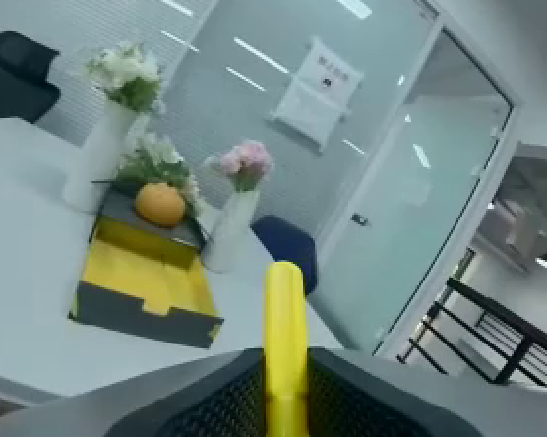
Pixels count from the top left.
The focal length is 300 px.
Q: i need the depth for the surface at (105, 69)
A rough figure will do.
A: 47 cm
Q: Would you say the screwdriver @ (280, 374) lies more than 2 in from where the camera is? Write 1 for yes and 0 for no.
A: 1
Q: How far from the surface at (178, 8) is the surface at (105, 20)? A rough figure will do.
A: 36 cm
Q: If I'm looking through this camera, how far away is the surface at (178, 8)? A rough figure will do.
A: 121 cm
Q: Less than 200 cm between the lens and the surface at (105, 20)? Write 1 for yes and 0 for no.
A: 1
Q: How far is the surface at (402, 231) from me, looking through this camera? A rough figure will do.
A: 218 cm
